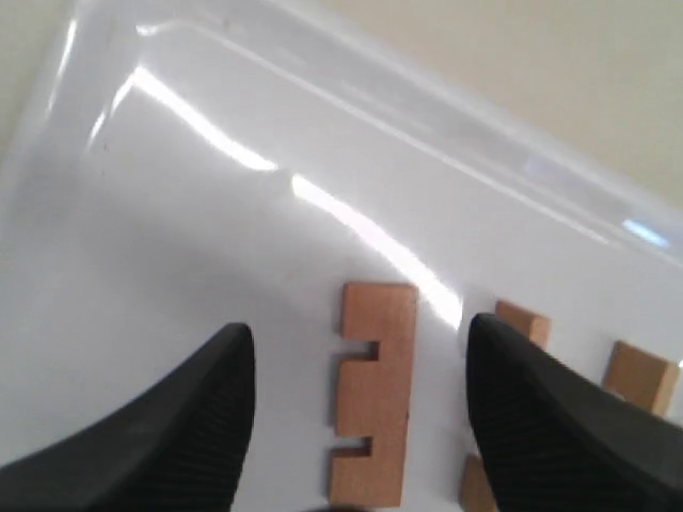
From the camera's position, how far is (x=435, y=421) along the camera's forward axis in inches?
7.55

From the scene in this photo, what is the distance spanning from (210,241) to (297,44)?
0.225 ft

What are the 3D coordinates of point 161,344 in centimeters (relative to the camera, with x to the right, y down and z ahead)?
(-5.7, 3.5, 16.9)

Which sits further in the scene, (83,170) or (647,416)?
(83,170)

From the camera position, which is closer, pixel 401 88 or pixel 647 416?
pixel 647 416

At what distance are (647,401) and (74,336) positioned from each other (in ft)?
0.626

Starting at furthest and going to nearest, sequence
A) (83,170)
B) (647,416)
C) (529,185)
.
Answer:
(529,185) → (83,170) → (647,416)

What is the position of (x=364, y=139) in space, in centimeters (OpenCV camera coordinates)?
(0.8, -3.2, 17.6)

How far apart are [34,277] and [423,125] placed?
132 millimetres

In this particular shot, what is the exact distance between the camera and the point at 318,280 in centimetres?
17.8

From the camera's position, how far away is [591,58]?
18.9 cm

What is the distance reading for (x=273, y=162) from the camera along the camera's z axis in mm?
171

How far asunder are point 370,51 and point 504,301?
0.324 feet

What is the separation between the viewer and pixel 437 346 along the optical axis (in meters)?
0.189

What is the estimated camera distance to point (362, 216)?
0.179m

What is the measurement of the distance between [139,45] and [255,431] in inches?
5.06

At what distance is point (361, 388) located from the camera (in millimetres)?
180

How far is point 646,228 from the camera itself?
20.1cm

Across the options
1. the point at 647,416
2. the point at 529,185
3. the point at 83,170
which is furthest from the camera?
the point at 529,185

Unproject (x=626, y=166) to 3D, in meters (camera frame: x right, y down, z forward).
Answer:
(0.105, -0.025, 0.195)

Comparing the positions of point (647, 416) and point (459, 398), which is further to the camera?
point (459, 398)

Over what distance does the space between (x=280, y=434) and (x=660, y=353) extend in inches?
5.90

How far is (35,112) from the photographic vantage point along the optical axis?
0.155 metres
